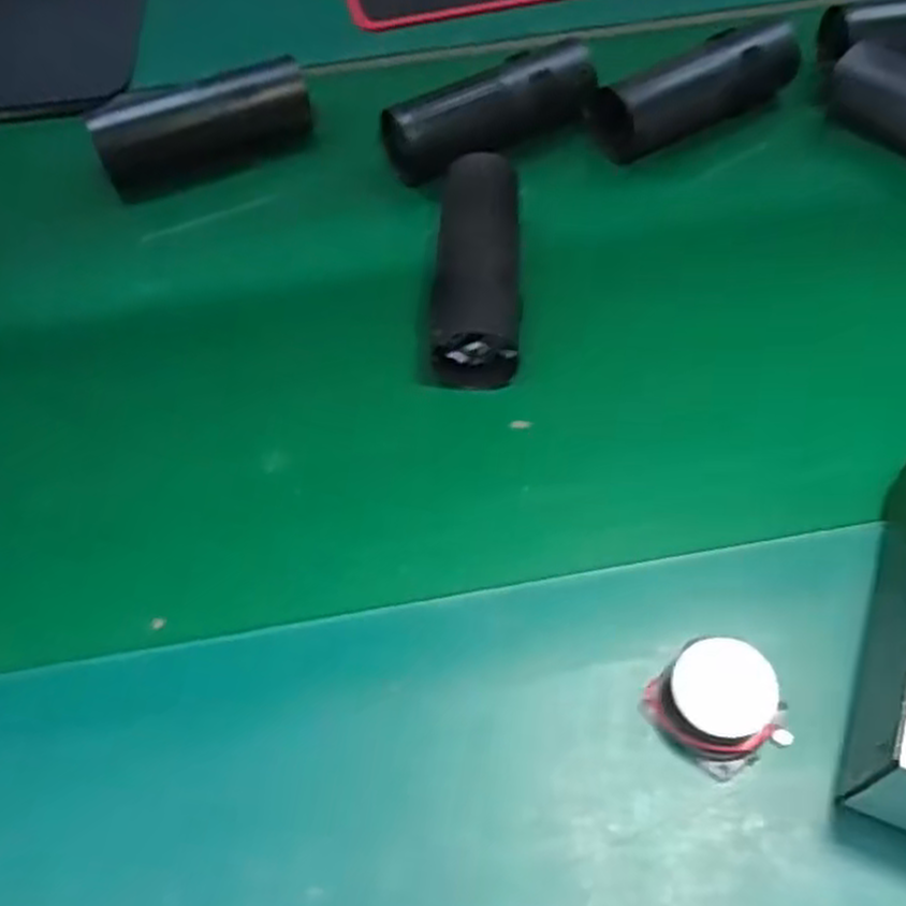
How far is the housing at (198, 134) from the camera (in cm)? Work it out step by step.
Endpoints: (97, 154), (308, 86)
Physical size ≈ 16.8 cm
Apparent size = sqrt((308 - 97)^2 + (154 - 86)^2) = 222 px
Focal length ≈ 850 px
Depth = focal length * physical size / apparent size = 850 * 16.8 / 222 = 64.3 cm
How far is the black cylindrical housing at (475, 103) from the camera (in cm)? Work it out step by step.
Endpoints: (386, 153), (595, 68)
Physical size ≈ 16.8 cm
Apparent size = sqrt((595 - 386)^2 + (153 - 68)^2) = 226 px
Depth = focal length * physical size / apparent size = 850 * 16.8 / 226 = 63.2 cm
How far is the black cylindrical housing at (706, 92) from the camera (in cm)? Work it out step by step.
Endpoints: (592, 133), (798, 43)
Physical size ≈ 17.0 cm
Apparent size = sqrt((798 - 592)^2 + (133 - 43)^2) = 225 px
Depth = focal length * physical size / apparent size = 850 * 17.0 / 225 = 64.2 cm
